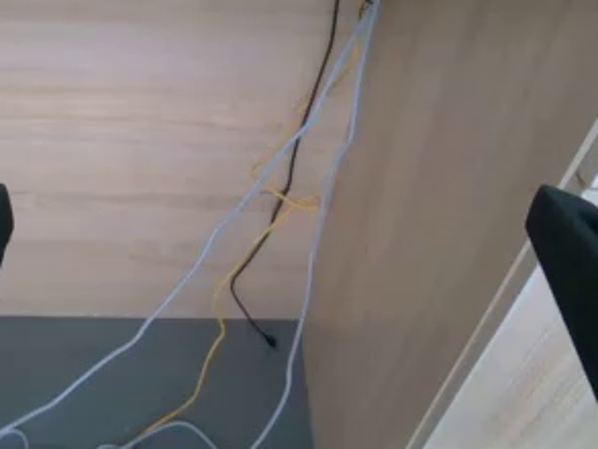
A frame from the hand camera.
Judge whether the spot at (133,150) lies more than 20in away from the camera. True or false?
True.
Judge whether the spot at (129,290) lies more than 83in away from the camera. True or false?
False.
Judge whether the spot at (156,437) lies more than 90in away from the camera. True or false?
False.
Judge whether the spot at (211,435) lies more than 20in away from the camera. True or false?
True.
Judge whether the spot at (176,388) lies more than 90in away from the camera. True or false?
False.
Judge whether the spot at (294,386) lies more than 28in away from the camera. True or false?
True.
